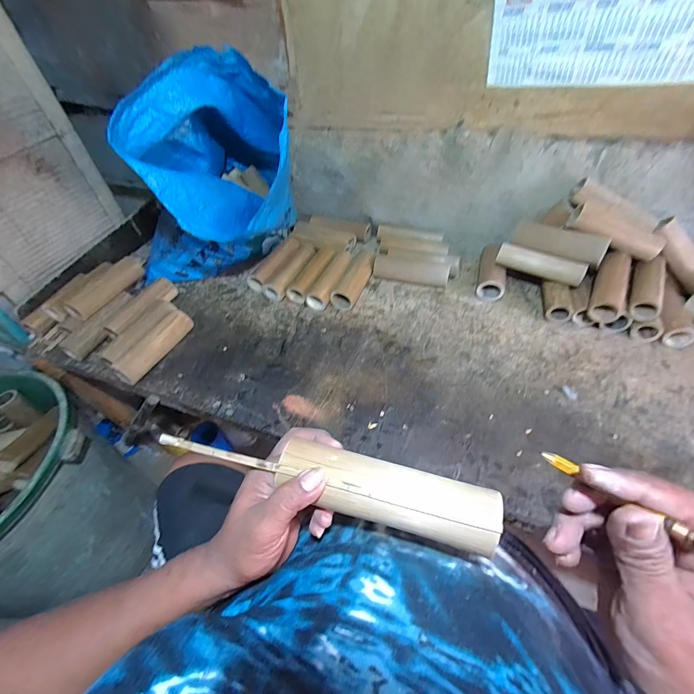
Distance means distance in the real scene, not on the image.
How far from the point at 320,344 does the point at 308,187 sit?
542 mm

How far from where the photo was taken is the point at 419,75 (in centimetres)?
80.1

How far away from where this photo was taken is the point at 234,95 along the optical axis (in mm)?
719

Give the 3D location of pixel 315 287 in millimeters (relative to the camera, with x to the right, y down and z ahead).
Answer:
(-75, -140, 833)

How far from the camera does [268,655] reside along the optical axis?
21.7 cm

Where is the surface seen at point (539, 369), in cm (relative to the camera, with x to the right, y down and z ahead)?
(37.5, 4.4, 68.4)

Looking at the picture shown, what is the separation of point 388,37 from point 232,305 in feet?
2.285

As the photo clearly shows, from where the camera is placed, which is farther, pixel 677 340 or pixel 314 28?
pixel 314 28

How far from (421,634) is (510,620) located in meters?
0.076

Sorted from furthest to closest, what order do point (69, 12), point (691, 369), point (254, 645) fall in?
point (69, 12)
point (691, 369)
point (254, 645)

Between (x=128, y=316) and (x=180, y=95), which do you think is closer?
(x=180, y=95)

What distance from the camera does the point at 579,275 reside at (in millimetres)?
743

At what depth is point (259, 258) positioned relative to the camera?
3.250ft

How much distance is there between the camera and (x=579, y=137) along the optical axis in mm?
781

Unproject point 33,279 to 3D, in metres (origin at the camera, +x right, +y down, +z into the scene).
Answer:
(-0.778, -0.167, 0.872)

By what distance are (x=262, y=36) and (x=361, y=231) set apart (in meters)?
0.501

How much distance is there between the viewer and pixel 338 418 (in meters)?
0.642

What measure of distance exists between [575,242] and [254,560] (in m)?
0.831

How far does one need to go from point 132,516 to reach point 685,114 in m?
1.504

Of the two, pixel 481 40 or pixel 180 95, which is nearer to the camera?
pixel 180 95

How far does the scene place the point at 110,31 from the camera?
3.177 feet

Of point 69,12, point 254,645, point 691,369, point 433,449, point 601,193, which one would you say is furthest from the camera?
point 69,12

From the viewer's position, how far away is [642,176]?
743 millimetres
